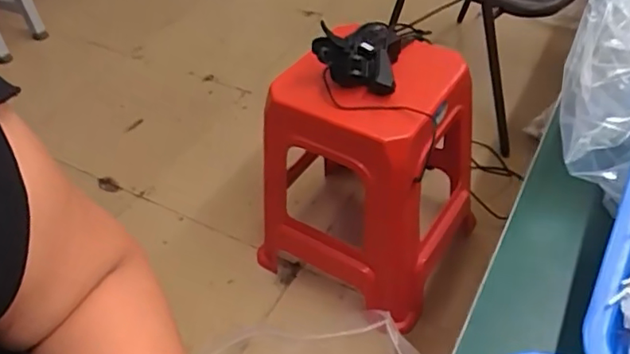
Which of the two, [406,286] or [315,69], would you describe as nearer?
[315,69]

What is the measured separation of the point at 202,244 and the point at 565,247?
105.4 centimetres

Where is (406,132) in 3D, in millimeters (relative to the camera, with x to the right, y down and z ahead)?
(148, -72, 932)

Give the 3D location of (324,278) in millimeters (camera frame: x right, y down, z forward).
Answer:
(21, 228, 1295)

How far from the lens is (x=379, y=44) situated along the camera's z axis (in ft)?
3.357

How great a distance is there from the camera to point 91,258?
30.9 cm

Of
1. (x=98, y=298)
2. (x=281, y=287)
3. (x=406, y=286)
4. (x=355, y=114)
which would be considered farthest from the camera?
(x=281, y=287)

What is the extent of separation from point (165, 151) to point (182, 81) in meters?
0.242

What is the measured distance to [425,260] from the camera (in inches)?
43.81

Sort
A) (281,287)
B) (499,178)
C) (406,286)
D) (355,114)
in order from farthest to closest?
1. (499,178)
2. (281,287)
3. (406,286)
4. (355,114)

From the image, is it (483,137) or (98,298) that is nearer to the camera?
(98,298)

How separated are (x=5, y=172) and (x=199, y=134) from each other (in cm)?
165.8

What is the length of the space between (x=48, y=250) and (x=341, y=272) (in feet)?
3.019

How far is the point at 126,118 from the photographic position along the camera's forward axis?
1.927 meters

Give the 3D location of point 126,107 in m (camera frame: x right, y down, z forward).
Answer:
(-0.645, -0.236, 1.946)

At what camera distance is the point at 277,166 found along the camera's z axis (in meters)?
1.118

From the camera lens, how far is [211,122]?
6.094 feet

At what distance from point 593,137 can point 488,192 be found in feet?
3.548

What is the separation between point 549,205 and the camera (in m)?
0.466

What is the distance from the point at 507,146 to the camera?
167.0 centimetres

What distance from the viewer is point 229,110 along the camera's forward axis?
1.813 meters

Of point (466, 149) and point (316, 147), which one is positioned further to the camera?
point (466, 149)

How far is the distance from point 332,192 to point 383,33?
586 millimetres
